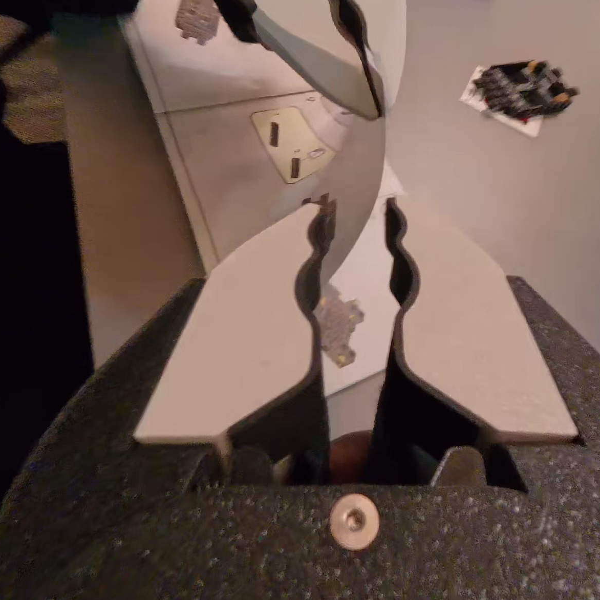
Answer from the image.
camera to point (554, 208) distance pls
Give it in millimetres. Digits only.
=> 256
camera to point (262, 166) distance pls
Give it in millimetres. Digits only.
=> 244
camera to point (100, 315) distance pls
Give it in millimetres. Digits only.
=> 208
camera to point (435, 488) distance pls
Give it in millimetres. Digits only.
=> 55
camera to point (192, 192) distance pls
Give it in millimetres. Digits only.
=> 234
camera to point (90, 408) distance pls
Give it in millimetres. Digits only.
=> 76
